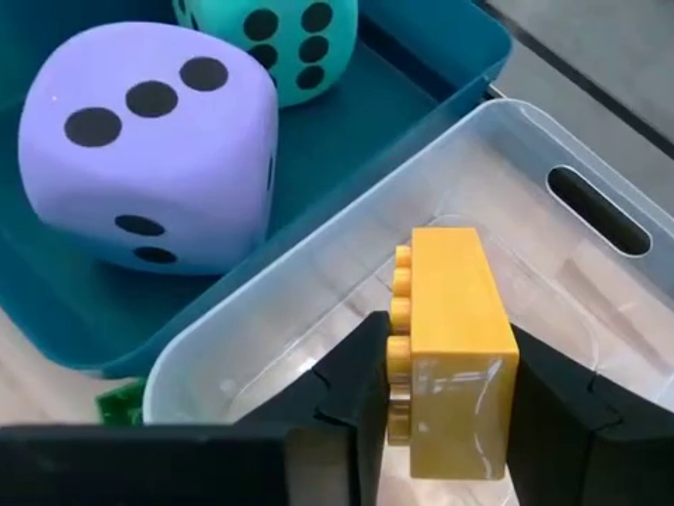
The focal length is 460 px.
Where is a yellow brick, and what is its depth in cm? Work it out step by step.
Location: (451, 353)
Opposite edges: (386, 354), (518, 354)
Apparent size = 518 - 386 = 132 px
Physical size ~ 2.4 cm
Distance = focal length * physical size / apparent size = 460 * 2.4 / 132 = 8.4 cm
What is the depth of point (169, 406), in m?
0.13
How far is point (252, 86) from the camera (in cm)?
17.6
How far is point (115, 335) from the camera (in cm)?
20.2
